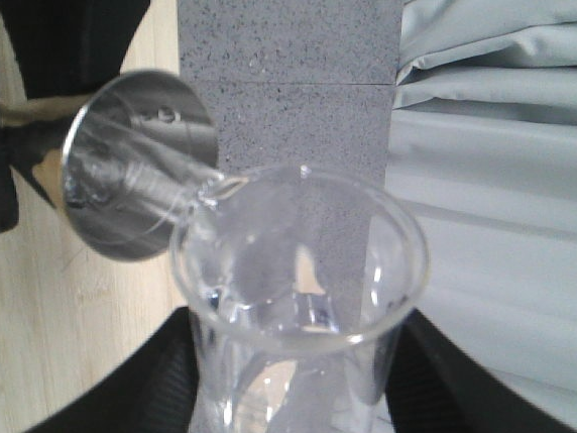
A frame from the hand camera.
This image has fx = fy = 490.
Compute the depth of pixel (259, 119) in camera coordinates. roughly 38.2cm
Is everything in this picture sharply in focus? No, the see-through container nearest the camera is blurry, while the speckled surface behind it looks sharper.
Which lies at a shorter distance from the camera: pixel (510, 28) or pixel (34, 78)? pixel (34, 78)
How far into the scene is pixel (191, 34), counting from the camera? roughly 31.1cm
What's the z-distance of the spot at (220, 187) from the camera? roughly 12.7cm
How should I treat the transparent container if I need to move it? Grip it gently but securely around its sides and avoid knocking it, since it may be breakable.
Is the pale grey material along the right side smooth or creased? Creased, with several folds
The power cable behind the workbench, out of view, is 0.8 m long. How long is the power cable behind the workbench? 0.8 m
